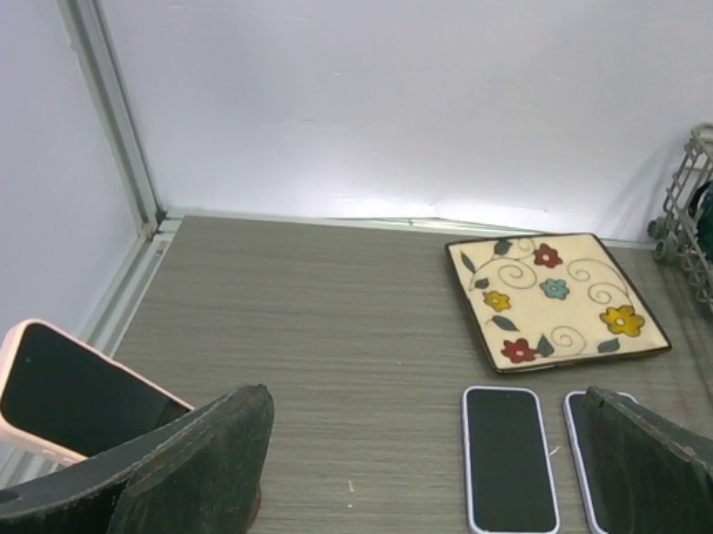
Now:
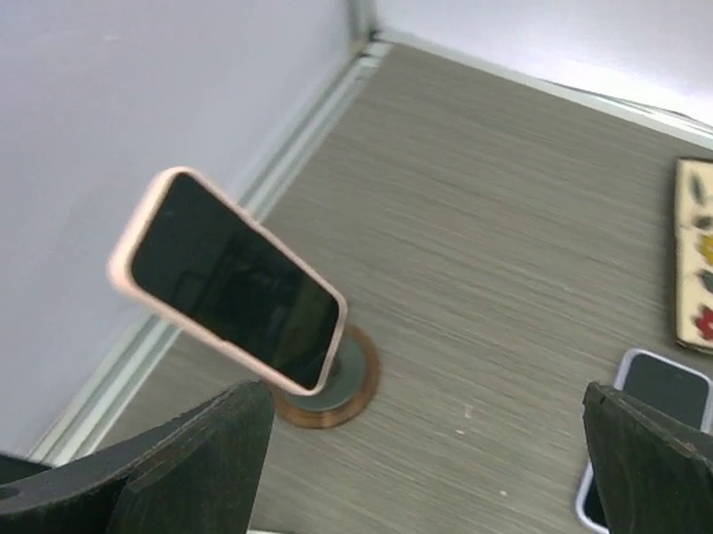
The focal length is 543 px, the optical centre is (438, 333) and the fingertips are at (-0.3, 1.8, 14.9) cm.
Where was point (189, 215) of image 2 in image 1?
[44, 360]
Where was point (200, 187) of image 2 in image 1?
[52, 333]
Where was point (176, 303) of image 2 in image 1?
[48, 436]
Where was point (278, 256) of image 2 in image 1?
[134, 385]
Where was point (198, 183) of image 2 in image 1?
[50, 329]
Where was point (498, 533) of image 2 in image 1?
out of view
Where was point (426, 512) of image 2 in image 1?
out of view
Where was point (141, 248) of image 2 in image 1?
[5, 392]
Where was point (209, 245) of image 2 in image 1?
[69, 382]
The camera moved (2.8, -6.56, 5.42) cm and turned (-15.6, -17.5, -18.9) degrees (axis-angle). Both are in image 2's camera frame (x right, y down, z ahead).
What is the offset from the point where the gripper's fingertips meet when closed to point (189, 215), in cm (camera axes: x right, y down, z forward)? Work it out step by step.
Same point in image 1: (44, 360)
Lens distortion: small
With the camera's turn undone = (44, 360) rotated by (15.6, 17.5, 18.9) degrees = (276, 127)
Parallax in y = 127 - 215 = -88 px
Pixels from centre = 127 - 333 = -206 px
Depth = (focal length · move down - pixels from centre · move ahead) / parallax = (543 · (-6.56) - (-206) · 5.42) / (-88) = (-3562.08 - (-1116.52)) / (-88) = -2445.56 / (-88) = 27.8 cm
Right of the camera ≈ -12.9 cm
Down from the camera ≈ -6.1 cm
From the fingertips = (right, down, depth) - fingertips = (-12.9, -6.1, 27.8) - (-0.3, 1.8, 14.9) = (-12.6, -7.9, 12.9) cm
Between the fingers? no
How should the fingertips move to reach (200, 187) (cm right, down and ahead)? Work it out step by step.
Same point in image 1: (52, 333)
Lens distortion: small
With the camera's turn undone = (52, 333) rotated by (15.6, 17.5, 18.9) degrees = (287, 103)
Parallax in x = 287 - 200 = 87 px
Pixels from centre = 287 - 438 = -151 px
Depth = (focal length · move right - pixels from centre · move ahead) / parallax = (543 · 2.8 - (-151) · 5.42) / 87 = (1520.4 - (-818.42)) / 87 = 2338.82 / 87 = 26.9 cm
Right of the camera = (x - centre x) · depth / focal length = (200 - 438) · 26.9 / 543 = -11.8 cm
Down from the camera = (y - centre y) · depth / focal length = (187 - 333) · 26.9 / 543 = -7.2 cm
From the fingertips = (right, down, depth) - fingertips = (-11.8, -7.2, 26.9) - (-0.3, 1.8, 14.9) = (-11.5, -9.0, 12.0) cm
Between the fingers? no
